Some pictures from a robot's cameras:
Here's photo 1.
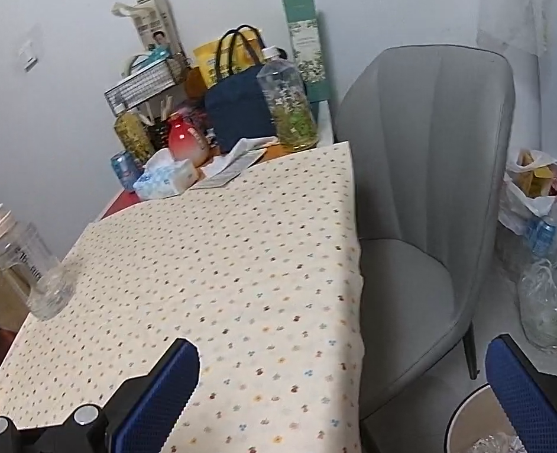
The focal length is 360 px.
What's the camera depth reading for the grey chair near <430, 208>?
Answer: Around 74.9 cm.
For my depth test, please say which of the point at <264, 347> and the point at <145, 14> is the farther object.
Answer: The point at <145, 14>.
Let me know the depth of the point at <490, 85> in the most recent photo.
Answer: Around 48.7 cm.
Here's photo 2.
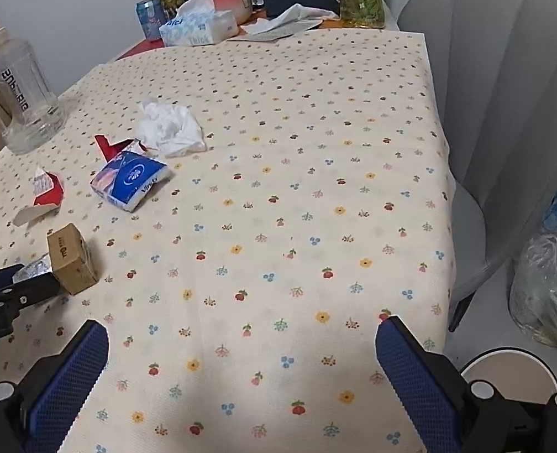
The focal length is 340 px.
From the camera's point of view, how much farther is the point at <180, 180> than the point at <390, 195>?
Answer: Around 4.7 cm.
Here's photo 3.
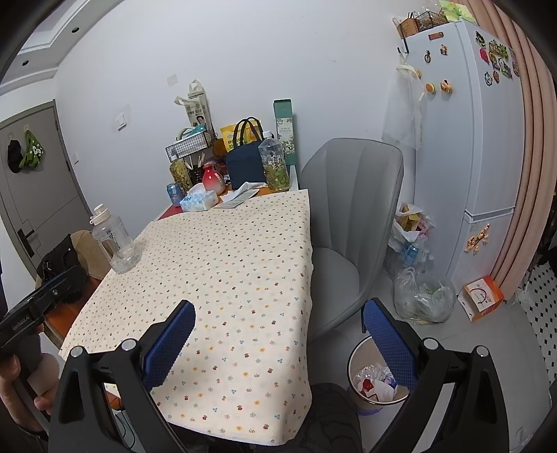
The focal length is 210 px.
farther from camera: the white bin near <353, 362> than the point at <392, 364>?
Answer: Yes.
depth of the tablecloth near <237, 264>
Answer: Around 48.7 cm.
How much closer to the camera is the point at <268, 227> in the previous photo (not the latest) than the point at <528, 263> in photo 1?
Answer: 69.6 cm.
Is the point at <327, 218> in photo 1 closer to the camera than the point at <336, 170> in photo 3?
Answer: Yes.
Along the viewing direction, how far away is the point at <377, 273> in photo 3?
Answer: Around 62.9 cm.
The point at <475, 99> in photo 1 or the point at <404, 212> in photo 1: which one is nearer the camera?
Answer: The point at <475, 99> in photo 1.
